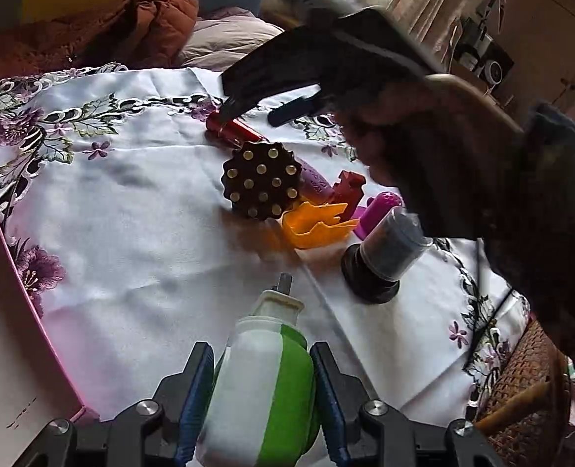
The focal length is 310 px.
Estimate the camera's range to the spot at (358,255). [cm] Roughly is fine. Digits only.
24

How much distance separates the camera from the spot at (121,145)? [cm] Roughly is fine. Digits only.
24

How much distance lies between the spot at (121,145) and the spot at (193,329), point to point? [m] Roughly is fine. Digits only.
0.18

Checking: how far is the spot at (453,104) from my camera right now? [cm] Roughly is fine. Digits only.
13

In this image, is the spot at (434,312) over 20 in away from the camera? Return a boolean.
false

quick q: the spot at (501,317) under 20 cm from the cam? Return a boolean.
false

